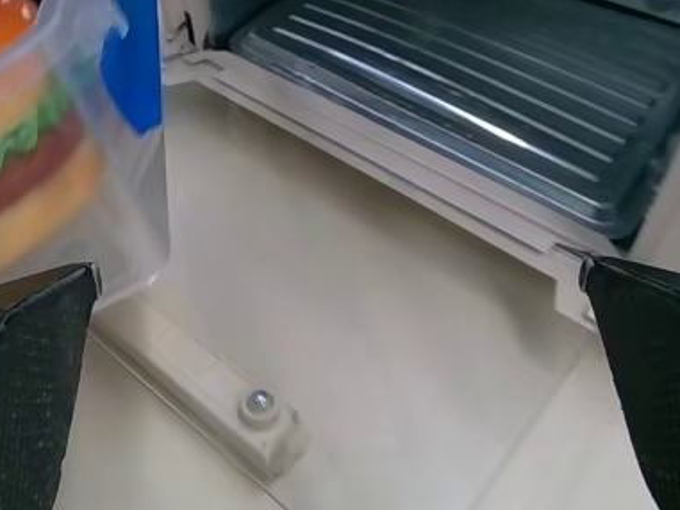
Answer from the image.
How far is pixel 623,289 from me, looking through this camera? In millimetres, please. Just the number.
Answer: 94
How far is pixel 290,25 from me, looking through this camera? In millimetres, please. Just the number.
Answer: 371
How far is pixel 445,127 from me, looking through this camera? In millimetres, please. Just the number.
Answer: 324
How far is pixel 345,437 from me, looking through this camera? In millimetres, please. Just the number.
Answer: 255
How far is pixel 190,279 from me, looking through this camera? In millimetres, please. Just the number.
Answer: 302
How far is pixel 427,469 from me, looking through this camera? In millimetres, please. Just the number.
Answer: 248
